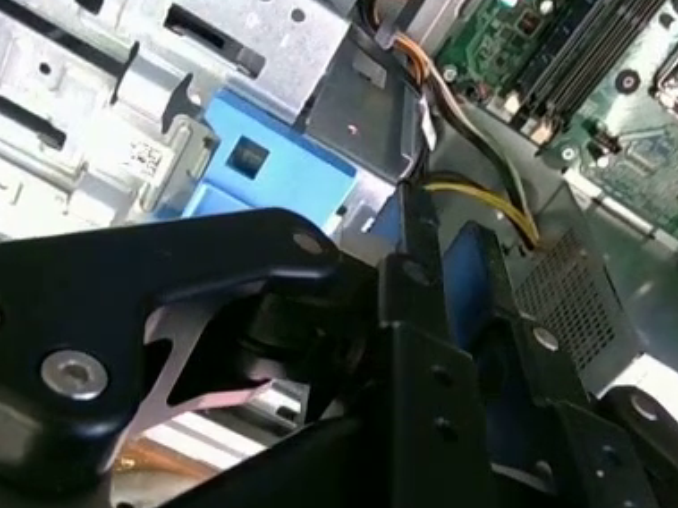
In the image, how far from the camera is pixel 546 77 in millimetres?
321

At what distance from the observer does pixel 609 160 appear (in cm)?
35.1

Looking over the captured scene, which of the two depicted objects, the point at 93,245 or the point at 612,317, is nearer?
the point at 93,245

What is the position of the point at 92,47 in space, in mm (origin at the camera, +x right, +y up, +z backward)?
(-68, 57, -203)

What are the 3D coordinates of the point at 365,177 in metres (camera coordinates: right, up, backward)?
(0.008, 0.023, -0.213)

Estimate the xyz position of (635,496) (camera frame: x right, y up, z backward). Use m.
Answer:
(0.036, -0.029, -0.082)

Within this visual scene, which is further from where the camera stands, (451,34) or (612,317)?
(451,34)

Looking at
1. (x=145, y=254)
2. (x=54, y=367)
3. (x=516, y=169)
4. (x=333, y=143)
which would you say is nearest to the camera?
(x=54, y=367)

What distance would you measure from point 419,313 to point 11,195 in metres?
0.170

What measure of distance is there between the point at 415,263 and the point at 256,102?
4.00 inches

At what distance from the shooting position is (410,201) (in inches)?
5.84

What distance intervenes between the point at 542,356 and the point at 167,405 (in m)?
0.061

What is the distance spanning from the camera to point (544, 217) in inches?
14.53

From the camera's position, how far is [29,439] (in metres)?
0.067

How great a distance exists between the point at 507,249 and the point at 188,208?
0.225m

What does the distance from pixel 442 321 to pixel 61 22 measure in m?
0.151

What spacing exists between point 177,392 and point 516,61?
27.8 centimetres

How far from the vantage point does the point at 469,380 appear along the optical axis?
92 mm

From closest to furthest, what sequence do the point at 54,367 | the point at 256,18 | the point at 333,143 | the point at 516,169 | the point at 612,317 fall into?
the point at 54,367, the point at 256,18, the point at 333,143, the point at 612,317, the point at 516,169

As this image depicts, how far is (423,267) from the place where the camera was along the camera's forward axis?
120 mm

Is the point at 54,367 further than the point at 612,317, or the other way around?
the point at 612,317

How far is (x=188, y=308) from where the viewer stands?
9.3cm

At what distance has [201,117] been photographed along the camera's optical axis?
8.26 inches
